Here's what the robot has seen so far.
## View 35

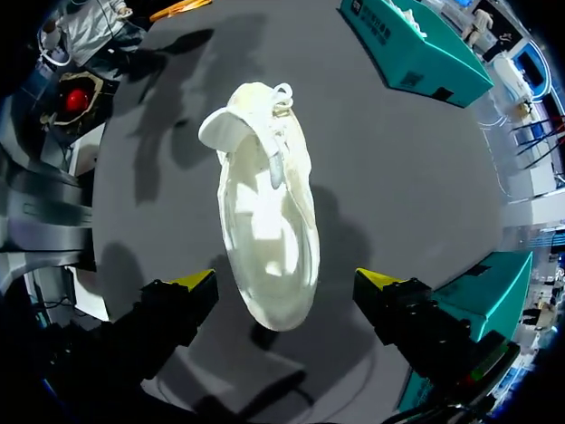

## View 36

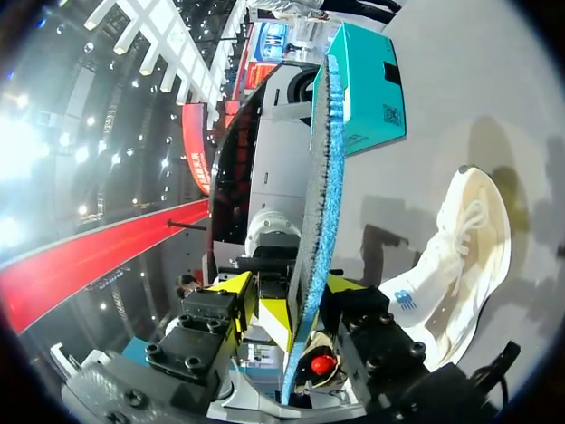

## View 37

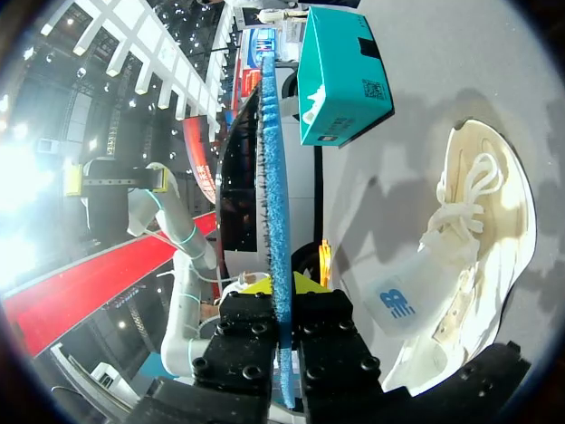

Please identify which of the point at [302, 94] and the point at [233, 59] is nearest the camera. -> point at [302, 94]
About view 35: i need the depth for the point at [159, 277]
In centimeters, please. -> 23.8
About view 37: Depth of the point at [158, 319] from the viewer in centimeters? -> 456.3
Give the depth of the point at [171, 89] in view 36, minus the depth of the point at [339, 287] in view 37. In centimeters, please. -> 414.3
